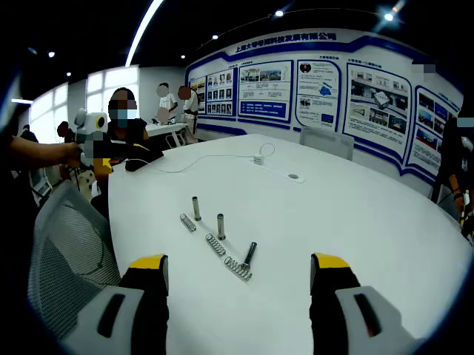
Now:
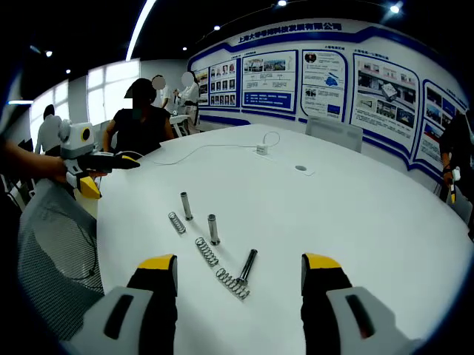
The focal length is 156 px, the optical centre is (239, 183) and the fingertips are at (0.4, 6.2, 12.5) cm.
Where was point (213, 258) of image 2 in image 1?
[221, 249]
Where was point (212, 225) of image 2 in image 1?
[220, 222]
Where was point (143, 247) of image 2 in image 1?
[157, 244]
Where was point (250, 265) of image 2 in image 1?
[252, 254]
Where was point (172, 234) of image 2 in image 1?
[183, 232]
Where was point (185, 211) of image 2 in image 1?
[195, 213]
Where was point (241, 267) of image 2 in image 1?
[244, 255]
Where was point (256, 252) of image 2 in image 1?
[255, 244]
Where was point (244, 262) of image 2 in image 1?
[246, 251]
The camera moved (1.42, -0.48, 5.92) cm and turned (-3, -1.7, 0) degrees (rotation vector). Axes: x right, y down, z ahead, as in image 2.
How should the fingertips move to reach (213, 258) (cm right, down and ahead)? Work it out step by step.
Same point in image 1: (221, 249)
Lens distortion: small
Corrected for the turn = (221, 249) rotated by (3, 1.7, 0) degrees = (226, 239)
Disparity in y = 239 - 258 = -19 px
Pixels from centre = 239 - 183 = 56 px
Depth = (focal length * move down - pixels from centre * move ahead) / disparity = (156 * (-0.48) - 56 * 5.92) / (-19) = (-74.88 - 331.52) / (-19) = -406.4 / (-19) = 21.4 cm
Right of the camera ~ -3.9 cm
Down from the camera ~ 11.4 cm
Offset = (right, down, depth) - fingertips = (-3.9, 11.4, 21.4) - (0.4, 6.2, 12.5) = (-4.3, 5.2, 8.9) cm
Is that point where the fingertips would close? no
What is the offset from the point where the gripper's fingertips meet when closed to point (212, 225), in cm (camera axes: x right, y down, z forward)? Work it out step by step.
Same point in image 1: (220, 222)
Lens distortion: too large to triangulate
Depth ~ 21.7 cm
Right of the camera ~ -4.0 cm
Down from the camera ~ 6.1 cm
Offset = (right, down, depth) - fingertips = (-4.0, 6.1, 21.7) - (0.4, 6.2, 12.5) = (-4.4, -0.1, 9.2) cm
Is that point where the fingertips would close? no
